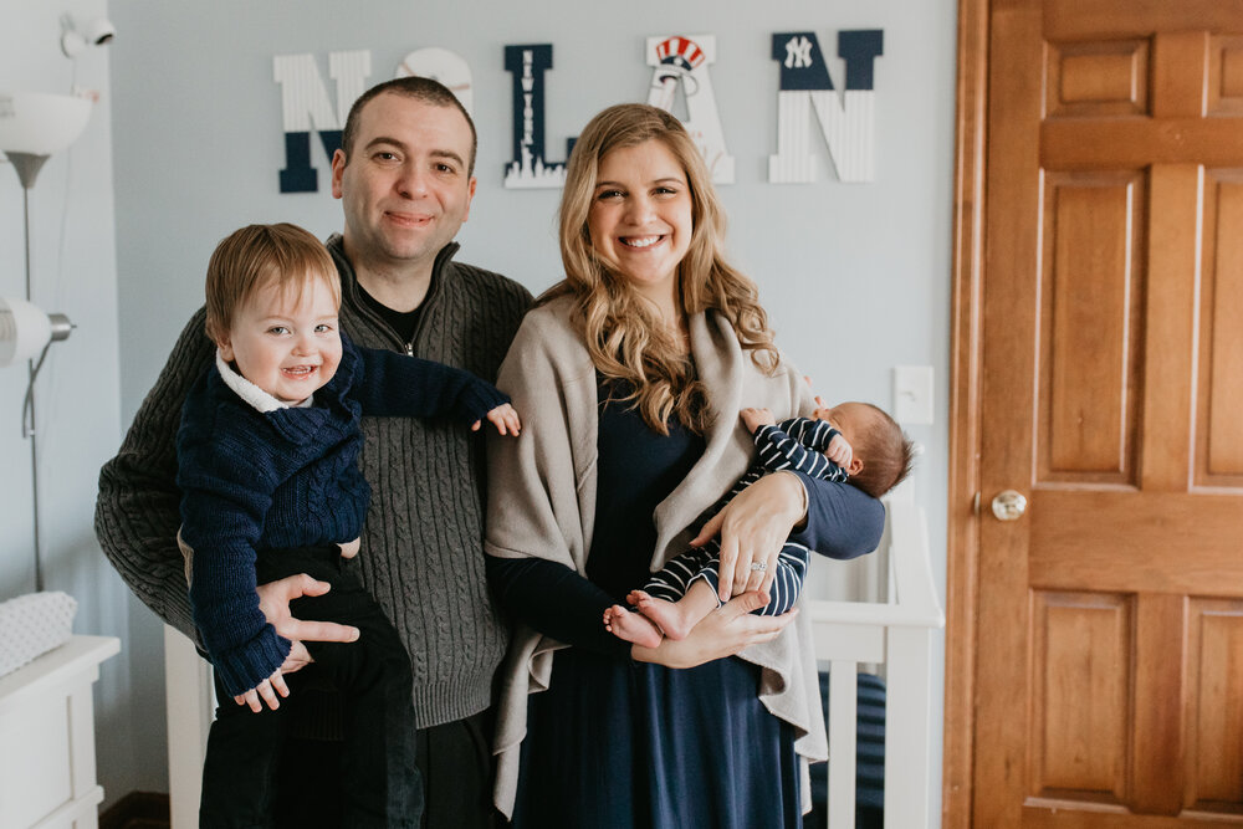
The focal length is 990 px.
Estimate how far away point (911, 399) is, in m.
2.463
